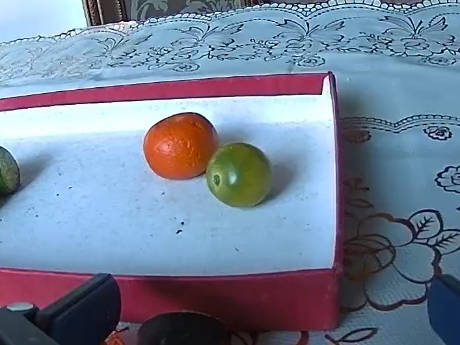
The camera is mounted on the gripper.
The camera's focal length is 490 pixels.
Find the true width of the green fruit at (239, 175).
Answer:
34 millimeters
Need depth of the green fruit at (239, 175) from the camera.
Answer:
245 millimeters
